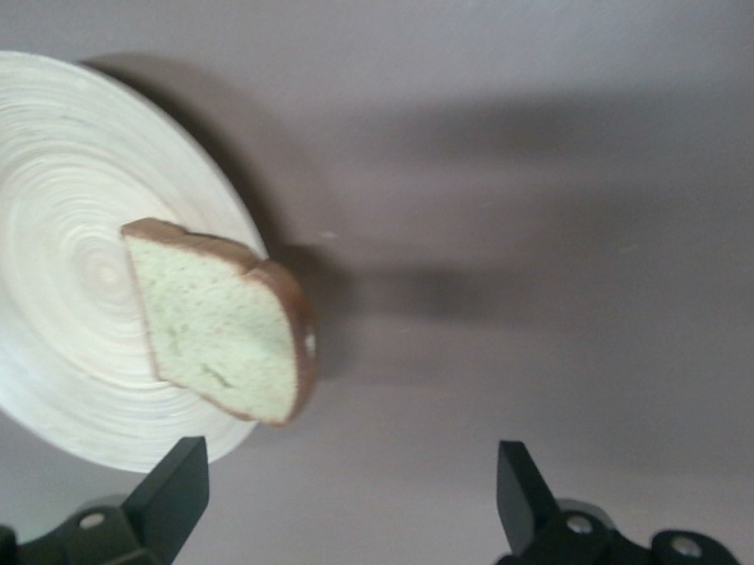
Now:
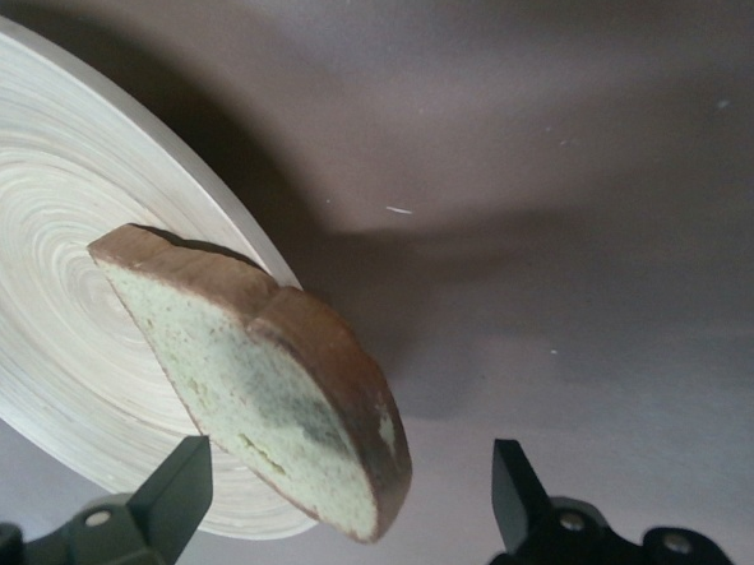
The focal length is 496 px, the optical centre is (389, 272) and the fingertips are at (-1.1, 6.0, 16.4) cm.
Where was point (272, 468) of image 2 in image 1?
[221, 386]
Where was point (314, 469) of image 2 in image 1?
[258, 373]
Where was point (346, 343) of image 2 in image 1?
[298, 290]
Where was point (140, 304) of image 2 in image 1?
[153, 268]
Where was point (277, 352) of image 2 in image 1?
[261, 288]
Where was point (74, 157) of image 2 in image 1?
[129, 169]
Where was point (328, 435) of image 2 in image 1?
[277, 342]
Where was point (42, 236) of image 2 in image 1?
[67, 218]
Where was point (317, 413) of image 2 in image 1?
[274, 326]
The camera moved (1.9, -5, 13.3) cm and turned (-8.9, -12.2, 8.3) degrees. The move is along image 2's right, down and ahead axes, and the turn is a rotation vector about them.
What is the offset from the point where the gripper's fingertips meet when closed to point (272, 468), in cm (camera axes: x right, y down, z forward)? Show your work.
In image 1: (221, 386)
Lens distortion: small
Corrected for the turn = (221, 386) rotated by (8.9, 12.2, -8.3) degrees = (346, 318)
Disparity in y = 318 - 468 = -150 px
Pixels from centre = 318 - 272 = 46 px
Depth = (focal length × move down - pixels from centre × move ahead) / disparity = (496 × (-5) - 46 × 13.3) / (-150) = (-2480 - 611.8) / (-150) = -3091.8 / (-150) = 20.6 cm
Right of the camera = (x - centre x) × depth / focal length = (272 - 389) × 20.6 / 496 = -4.9 cm
Down from the camera = (y - centre y) × depth / focal length = (468 - 272) × 20.6 / 496 = 8.1 cm
Offset = (right, down, depth) - fingertips = (-4.9, 8.1, 20.6) - (-1.1, 6.0, 16.4) = (-3.8, 2.1, 4.2) cm
Between the fingers? no
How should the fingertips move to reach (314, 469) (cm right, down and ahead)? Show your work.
In image 1: (258, 373)
Lens distortion: small
Corrected for the turn = (258, 373) rotated by (8.9, 12.2, -8.3) degrees = (377, 302)
Disparity in y = 302 - 469 = -167 px
Pixels from centre = 302 - 272 = 30 px
Depth = (focal length × move down - pixels from centre × move ahead) / disparity = (496 × (-5) - 30 × 13.3) / (-167) = (-2480 - 399) / (-167) = -2879 / (-167) = 17.2 cm
Right of the camera = (x - centre x) × depth / focal length = (314 - 389) × 17.2 / 496 = -2.6 cm
Down from the camera = (y - centre y) × depth / focal length = (469 - 272) × 17.2 / 496 = 6.8 cm
Offset = (right, down, depth) - fingertips = (-2.6, 6.8, 17.2) - (-1.1, 6.0, 16.4) = (-1.5, 0.8, 0.8) cm
Between the fingers? maybe
